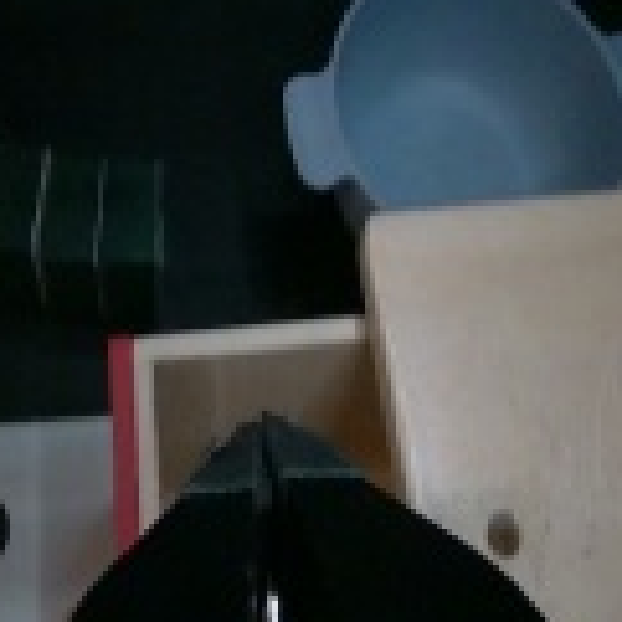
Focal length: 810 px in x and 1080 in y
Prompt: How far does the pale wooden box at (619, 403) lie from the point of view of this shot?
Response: Roughly 22 centimetres.

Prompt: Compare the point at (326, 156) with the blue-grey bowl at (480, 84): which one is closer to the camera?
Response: The point at (326, 156).

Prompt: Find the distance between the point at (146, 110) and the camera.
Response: Roughly 36 centimetres.

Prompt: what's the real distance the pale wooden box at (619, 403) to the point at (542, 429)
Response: Roughly 2 centimetres.

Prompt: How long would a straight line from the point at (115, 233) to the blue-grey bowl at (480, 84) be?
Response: Roughly 17 centimetres.

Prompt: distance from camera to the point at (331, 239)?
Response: Roughly 35 centimetres.

